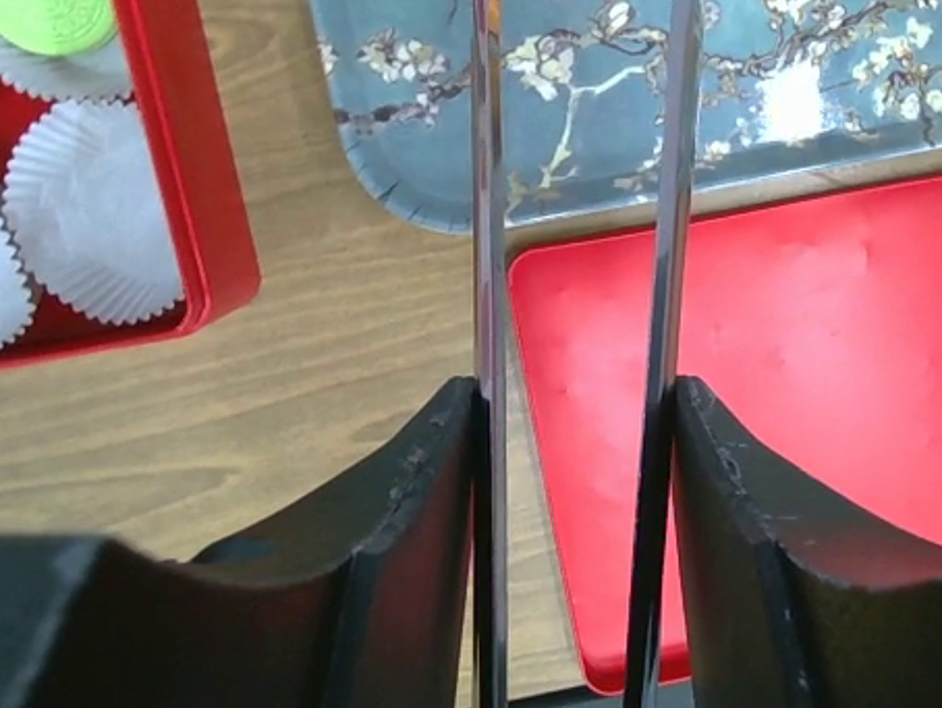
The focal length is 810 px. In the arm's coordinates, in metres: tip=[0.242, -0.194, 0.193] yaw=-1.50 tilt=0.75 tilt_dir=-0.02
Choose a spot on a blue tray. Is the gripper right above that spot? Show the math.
Blue tray: pixel (907, 3)
Spot straight below the gripper: (545, 283)
Error right in the image ≈ 0.144 m
Error up in the image ≈ 0.109 m
Image right, in the arm's axes = (cos(yaw), sin(yaw)) = (cos(-1.50), sin(-1.50)) = (0.071, -0.997)
Image up, in the arm's axes = (-sin(yaw), cos(yaw)) = (0.997, 0.071)
Move = error right × image right + error up × image up = 0.144 × (0.071, -0.997) + 0.109 × (0.997, 0.071) = (0.119, -0.136) m
New position = tip + move = (0.242, -0.194) + (0.119, -0.136) = (0.361, -0.330) m
Distance to move = √(0.119² + (-0.136)²) = 0.181 m
Lined up (within 0.02 m)? 0.181 ≥ 0.02, so no
